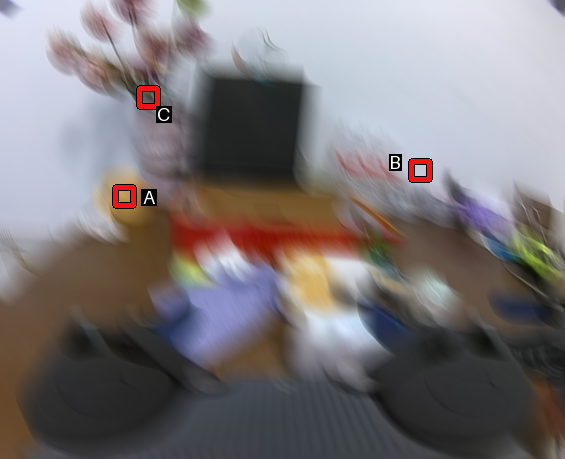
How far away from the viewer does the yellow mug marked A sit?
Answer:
The camera is 48 centimetres from the yellow mug marked A.
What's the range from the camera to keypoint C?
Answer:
Estimated at 50 centimetres.
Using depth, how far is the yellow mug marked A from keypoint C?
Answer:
Approximately 24 centimetres.
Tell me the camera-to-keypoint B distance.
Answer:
Roughly 75 centimetres.
